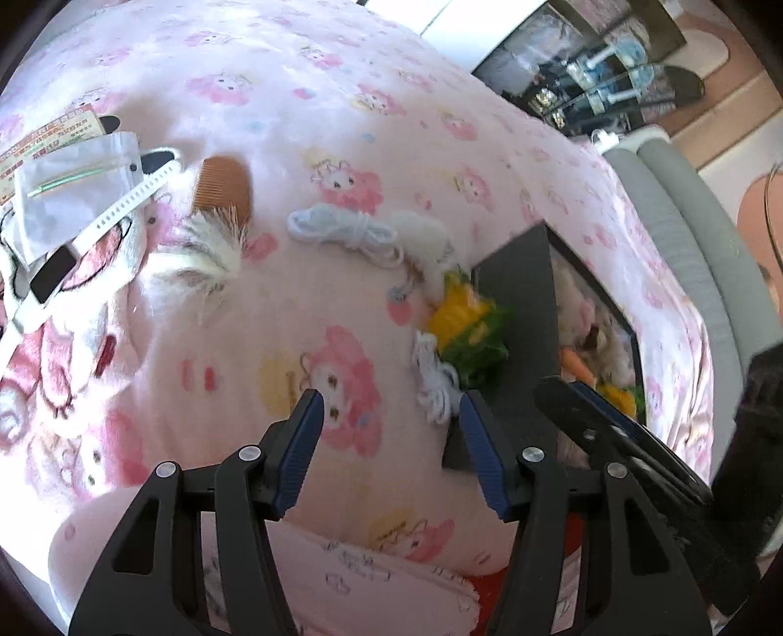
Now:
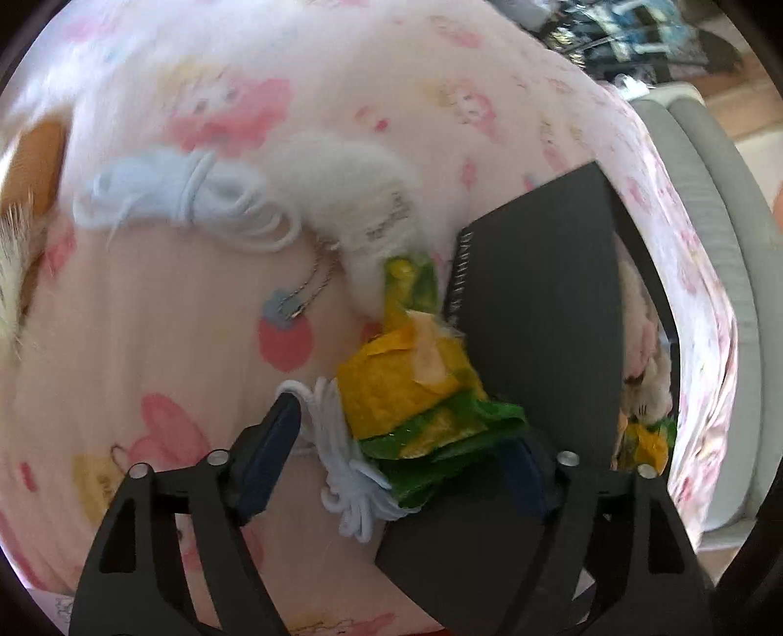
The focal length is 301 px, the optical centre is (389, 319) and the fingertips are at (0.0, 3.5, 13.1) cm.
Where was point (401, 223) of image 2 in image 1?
[450, 257]
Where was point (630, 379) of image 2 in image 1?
[582, 345]
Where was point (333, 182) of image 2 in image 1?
[419, 236]
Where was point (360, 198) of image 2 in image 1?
[432, 244]
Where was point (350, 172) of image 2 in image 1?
[427, 232]
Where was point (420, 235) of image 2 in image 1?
[458, 264]
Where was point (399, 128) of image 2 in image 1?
[436, 206]
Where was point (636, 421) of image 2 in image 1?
[604, 383]
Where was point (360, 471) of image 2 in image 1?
[443, 369]
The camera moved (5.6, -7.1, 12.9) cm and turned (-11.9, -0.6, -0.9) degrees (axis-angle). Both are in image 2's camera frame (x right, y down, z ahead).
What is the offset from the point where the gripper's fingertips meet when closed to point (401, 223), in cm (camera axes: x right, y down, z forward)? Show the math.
Match in image 1: (450, 257)
Lens distortion: too large to triangulate
Depth by eye ≈ 12.3 cm
Right of the camera = (x - centre x) * depth / focal length = (401 - 389) * 12.3 / 301 = 0.5 cm
Down from the camera = (y - centre y) * depth / focal length = (223 - 319) * 12.3 / 301 = -3.9 cm
From the fingertips = (right, down, depth) - fingertips = (0.5, -3.9, 12.3) - (0.0, 3.5, 13.1) = (0.5, -7.4, -0.8) cm
Between the fingers? no
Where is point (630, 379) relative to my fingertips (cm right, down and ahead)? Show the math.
Match in image 1: (582, 345)
Lens distortion: too large to triangulate
Depth by eye ≈ 17.1 cm
Right of the camera ≈ 18.3 cm
Down from the camera ≈ 4.6 cm
From the fingertips = (right, down, depth) - fingertips = (18.3, 4.6, 17.1) - (0.0, 3.5, 13.1) = (18.3, 1.1, 4.0) cm
Between the fingers? no
